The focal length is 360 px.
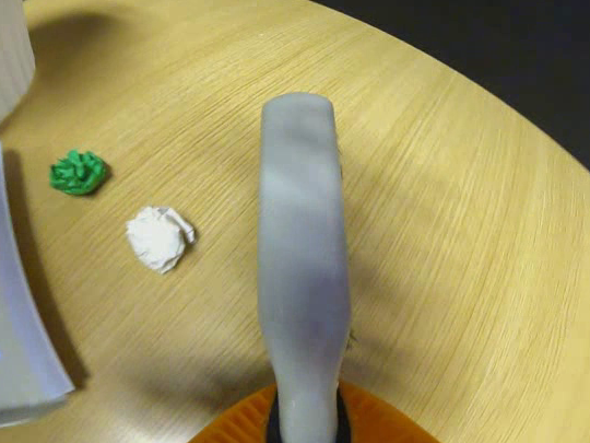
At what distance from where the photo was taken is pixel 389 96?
0.820 feet

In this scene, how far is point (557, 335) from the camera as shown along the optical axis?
0.569 feet

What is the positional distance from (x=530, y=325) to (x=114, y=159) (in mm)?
275

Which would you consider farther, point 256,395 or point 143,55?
point 143,55

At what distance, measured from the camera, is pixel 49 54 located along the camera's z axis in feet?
0.84

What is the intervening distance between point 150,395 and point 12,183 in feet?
0.59

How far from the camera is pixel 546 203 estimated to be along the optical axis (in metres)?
0.22

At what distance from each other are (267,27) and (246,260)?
9.93 inches

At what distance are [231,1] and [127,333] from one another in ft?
1.23

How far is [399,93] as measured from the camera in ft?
0.83

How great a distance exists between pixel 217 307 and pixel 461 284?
12.9cm

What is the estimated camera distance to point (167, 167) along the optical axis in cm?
19.7

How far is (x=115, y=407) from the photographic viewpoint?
13.5cm

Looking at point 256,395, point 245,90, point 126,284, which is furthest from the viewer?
point 245,90

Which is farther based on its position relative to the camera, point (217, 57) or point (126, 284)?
point (217, 57)

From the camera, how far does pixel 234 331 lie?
160mm

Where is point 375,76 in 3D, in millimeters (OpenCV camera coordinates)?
(64, -133, 263)

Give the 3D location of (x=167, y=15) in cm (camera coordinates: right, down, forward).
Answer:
(-12.5, -24.3, 29.6)

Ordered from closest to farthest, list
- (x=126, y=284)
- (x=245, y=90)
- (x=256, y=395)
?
(x=256, y=395) → (x=126, y=284) → (x=245, y=90)

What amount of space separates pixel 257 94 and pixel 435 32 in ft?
0.74

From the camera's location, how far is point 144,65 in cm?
24.4

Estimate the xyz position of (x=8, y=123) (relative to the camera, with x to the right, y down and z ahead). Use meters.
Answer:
(-0.224, -0.098, 0.207)

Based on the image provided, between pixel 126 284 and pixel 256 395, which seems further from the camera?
pixel 126 284
